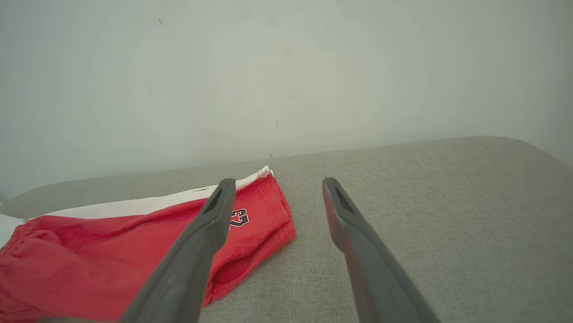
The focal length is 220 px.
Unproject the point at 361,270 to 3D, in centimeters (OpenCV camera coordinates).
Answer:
(2.3, 3.3, 6.5)

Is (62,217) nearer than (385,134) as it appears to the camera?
Yes

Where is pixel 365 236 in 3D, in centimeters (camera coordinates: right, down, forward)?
(2.7, 2.6, 7.3)

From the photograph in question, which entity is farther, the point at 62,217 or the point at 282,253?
the point at 62,217

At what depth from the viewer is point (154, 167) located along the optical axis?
1.941 ft

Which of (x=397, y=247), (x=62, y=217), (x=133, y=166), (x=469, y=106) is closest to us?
(x=397, y=247)

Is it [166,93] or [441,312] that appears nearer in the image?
[441,312]

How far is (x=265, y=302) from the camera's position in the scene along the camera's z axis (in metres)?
0.179

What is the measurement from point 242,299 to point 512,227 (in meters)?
0.267

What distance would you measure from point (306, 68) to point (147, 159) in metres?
0.473

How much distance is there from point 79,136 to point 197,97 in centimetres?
36.3

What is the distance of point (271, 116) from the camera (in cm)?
49.0

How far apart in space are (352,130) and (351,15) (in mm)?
224

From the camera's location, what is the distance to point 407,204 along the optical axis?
0.800ft

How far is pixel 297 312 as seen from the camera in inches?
6.72

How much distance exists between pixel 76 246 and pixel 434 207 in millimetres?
390

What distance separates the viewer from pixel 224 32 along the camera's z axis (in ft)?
1.318

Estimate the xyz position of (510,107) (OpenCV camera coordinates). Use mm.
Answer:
(482, -112, 442)

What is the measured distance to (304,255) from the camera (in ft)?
0.683

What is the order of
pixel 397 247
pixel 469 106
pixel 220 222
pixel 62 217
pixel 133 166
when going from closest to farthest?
pixel 220 222, pixel 397 247, pixel 62 217, pixel 469 106, pixel 133 166

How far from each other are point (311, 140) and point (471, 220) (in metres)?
0.344

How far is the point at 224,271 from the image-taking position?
0.638 ft

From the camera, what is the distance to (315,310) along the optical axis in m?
0.170
